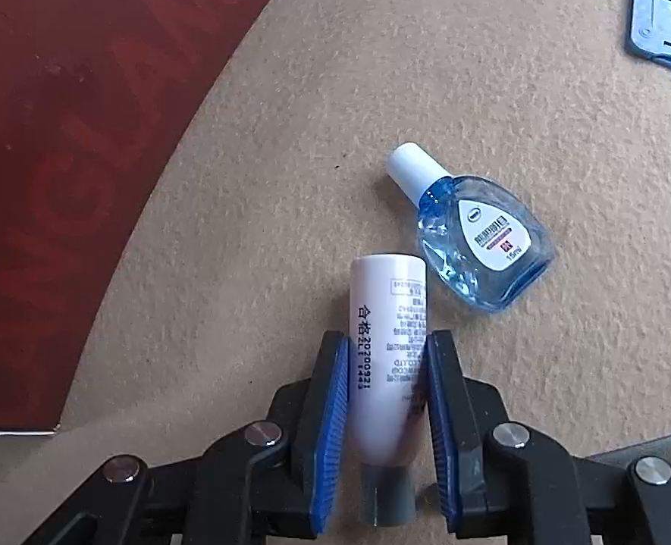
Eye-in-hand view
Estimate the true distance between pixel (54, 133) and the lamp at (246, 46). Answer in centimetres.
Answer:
This photo doesn't show any lamp.
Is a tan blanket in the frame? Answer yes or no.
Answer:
yes
